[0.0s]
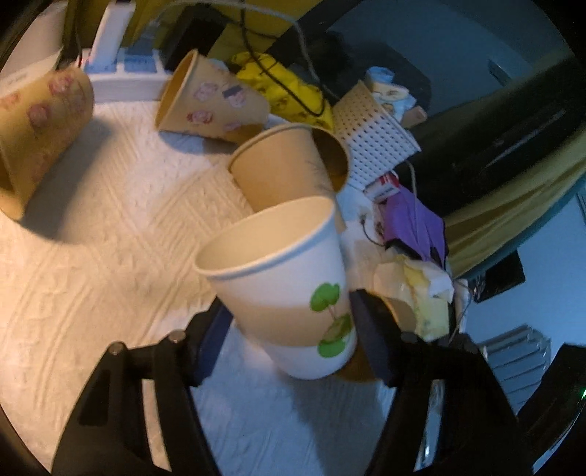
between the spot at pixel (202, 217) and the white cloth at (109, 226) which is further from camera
the spot at pixel (202, 217)
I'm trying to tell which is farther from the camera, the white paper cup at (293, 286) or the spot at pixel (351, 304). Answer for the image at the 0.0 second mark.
the spot at pixel (351, 304)
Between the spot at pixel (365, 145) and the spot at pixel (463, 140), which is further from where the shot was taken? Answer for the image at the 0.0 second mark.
the spot at pixel (463, 140)
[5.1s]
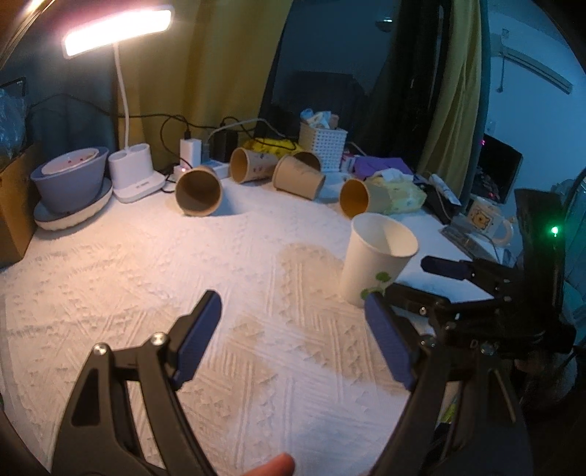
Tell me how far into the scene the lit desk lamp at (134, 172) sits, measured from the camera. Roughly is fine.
33 centimetres
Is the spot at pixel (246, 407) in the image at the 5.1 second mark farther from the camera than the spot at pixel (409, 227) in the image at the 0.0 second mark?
no
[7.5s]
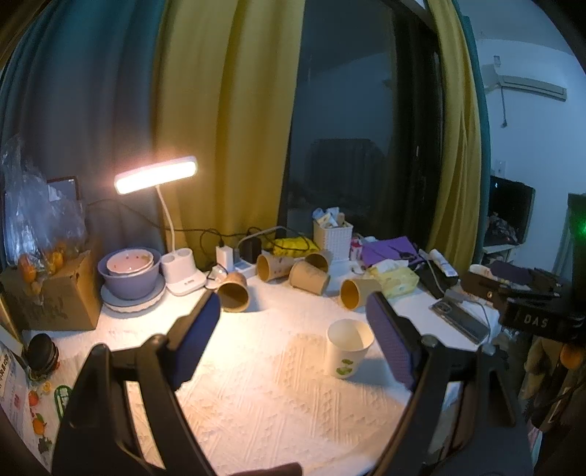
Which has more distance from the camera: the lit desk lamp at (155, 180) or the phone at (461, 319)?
the phone
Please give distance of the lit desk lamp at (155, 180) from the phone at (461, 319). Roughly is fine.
69 centimetres
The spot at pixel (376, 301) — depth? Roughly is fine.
10 centimetres
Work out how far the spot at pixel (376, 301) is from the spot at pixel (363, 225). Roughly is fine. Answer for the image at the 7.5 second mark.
103 centimetres
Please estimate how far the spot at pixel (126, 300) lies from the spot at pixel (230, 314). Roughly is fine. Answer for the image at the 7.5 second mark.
25 centimetres
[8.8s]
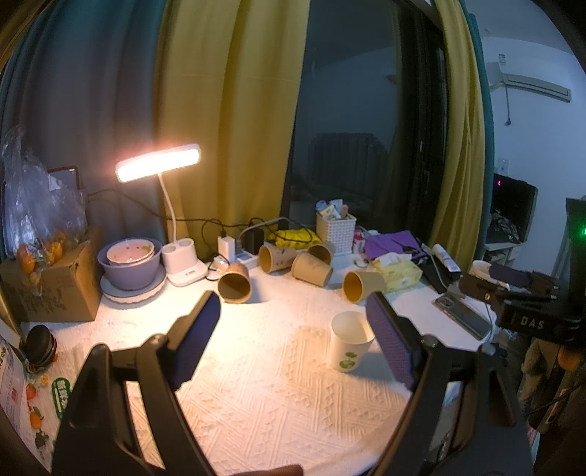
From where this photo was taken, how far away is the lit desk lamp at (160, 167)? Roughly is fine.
32 centimetres
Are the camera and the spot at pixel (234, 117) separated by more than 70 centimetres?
no
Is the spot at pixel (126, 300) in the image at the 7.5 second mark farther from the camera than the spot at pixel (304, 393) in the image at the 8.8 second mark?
yes
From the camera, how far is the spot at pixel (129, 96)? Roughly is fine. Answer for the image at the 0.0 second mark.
13 centimetres
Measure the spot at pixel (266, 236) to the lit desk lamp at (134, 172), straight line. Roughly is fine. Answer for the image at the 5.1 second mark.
29 centimetres
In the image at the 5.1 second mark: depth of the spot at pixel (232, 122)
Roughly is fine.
43 centimetres
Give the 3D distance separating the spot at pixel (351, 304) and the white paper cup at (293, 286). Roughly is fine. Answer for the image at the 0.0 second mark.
4 centimetres
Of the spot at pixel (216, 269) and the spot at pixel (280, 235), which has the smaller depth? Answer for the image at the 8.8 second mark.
the spot at pixel (216, 269)
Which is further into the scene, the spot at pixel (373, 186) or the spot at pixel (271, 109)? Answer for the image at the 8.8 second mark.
the spot at pixel (373, 186)
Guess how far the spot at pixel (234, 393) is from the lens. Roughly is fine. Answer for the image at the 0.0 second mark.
11 centimetres
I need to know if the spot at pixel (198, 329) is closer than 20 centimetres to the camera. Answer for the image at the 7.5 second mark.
yes
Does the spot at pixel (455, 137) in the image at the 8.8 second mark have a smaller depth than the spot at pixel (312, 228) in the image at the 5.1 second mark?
no
